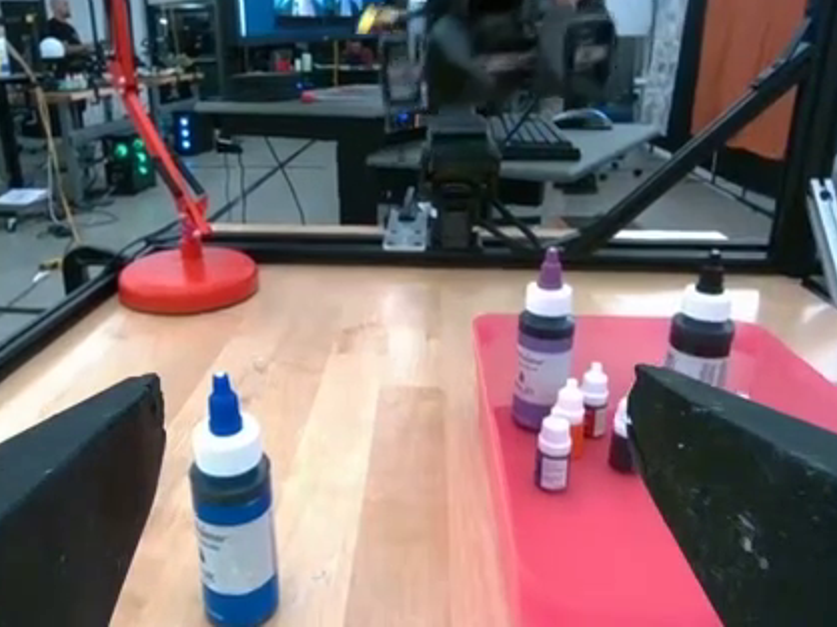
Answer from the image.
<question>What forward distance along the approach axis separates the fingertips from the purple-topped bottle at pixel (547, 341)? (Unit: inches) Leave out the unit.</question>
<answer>11</answer>
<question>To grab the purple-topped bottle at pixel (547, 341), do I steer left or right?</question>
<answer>right</answer>
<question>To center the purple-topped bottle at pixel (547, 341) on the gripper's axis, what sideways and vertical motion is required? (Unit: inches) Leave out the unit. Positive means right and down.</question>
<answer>5, 5</answer>
